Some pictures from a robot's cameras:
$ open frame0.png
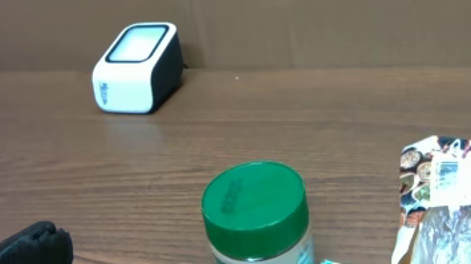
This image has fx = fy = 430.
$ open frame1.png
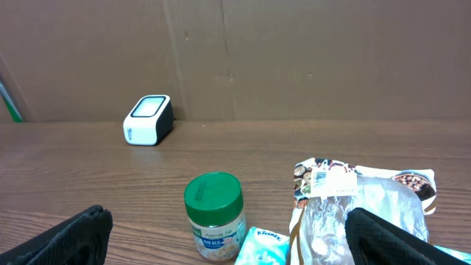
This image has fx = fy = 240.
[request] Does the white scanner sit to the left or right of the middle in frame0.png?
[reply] left
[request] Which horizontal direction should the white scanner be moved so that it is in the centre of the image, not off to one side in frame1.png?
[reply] right
